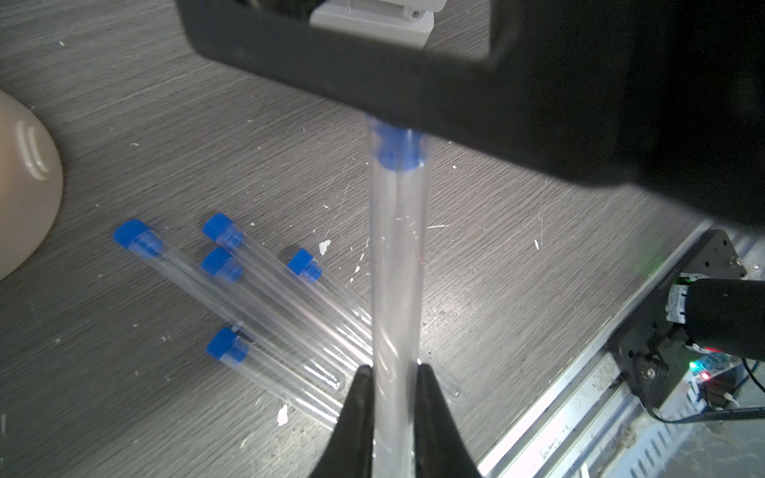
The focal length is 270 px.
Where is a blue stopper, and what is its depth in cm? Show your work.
Location: (221, 345)
Opposite edges: (213, 337), (242, 360)
Size in the image = √((242 − 213)² + (360 − 337)²) = 37 px
Physical size ≈ 2.2 cm
Depth = focal length × physical size ÷ size in the image = 270 × 2.2 ÷ 37 = 16.1 cm
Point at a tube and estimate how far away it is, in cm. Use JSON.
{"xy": [314, 274], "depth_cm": 18.5}
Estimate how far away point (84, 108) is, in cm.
16.0
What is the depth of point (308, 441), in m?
0.175
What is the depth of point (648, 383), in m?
0.243
